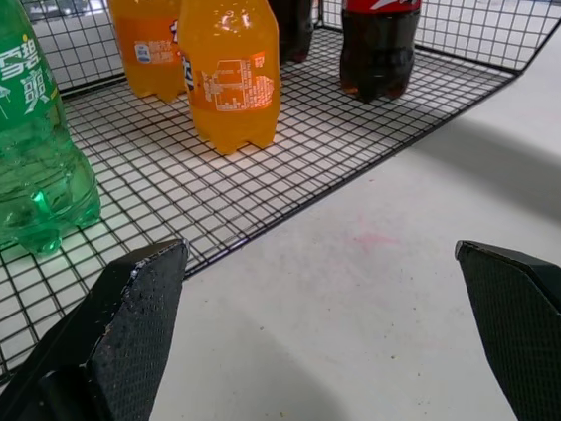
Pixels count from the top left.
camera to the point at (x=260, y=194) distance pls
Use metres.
0.237 m

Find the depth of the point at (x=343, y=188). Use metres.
0.238 m

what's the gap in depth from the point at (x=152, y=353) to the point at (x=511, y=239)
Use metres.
0.123 m

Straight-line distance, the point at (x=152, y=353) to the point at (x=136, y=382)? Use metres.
0.008 m

